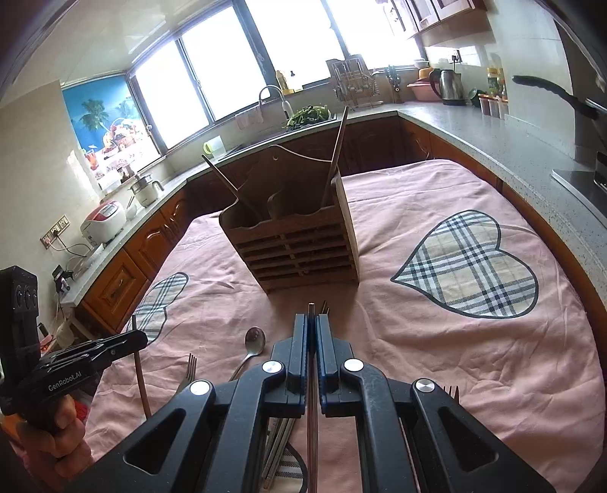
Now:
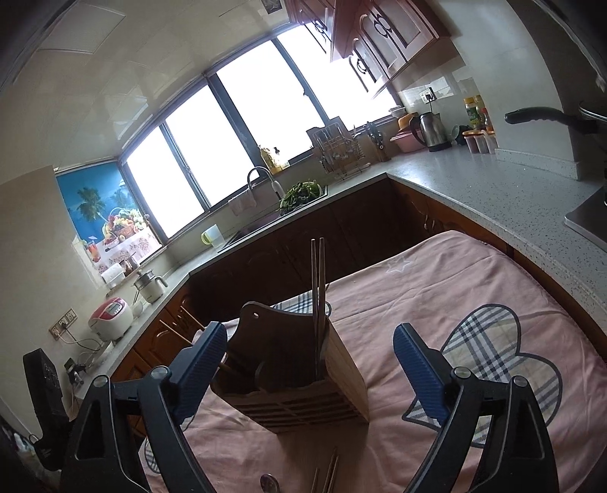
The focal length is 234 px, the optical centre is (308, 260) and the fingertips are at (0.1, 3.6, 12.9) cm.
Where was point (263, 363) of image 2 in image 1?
[277, 194]
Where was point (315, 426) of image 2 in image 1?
[307, 280]
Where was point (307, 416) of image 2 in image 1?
[304, 259]
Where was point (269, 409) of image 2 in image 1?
[270, 246]
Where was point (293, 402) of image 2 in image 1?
[296, 236]
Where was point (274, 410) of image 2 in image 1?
[275, 249]
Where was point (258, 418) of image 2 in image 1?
[255, 264]
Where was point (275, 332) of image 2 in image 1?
[289, 175]
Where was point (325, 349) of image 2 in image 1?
[336, 181]
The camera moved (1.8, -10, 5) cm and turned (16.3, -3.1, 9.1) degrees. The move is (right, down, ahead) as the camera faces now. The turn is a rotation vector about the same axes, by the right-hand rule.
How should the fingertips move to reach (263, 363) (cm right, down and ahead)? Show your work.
Same point in image 1: (277, 194)
Lens distortion: too large to triangulate
Estimated depth ≈ 21.7 cm
Right of the camera ≈ -4.5 cm
Down from the camera ≈ 10.5 cm
From the fingertips = (right, down, depth) - fingertips = (-4.5, 10.5, 21.7) - (0.1, 3.6, 12.9) = (-4.6, 6.9, 8.8) cm
Between the fingers? no
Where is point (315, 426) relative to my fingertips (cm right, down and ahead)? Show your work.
Same point in image 1: (307, 280)
Lens distortion: too large to triangulate
Estimated depth ≈ 24.1 cm
Right of the camera ≈ 0.9 cm
Down from the camera ≈ 21.0 cm
From the fingertips = (right, down, depth) - fingertips = (0.9, 21.0, 24.1) - (0.1, 3.6, 12.9) = (0.8, 17.4, 11.2) cm
Between the fingers? no
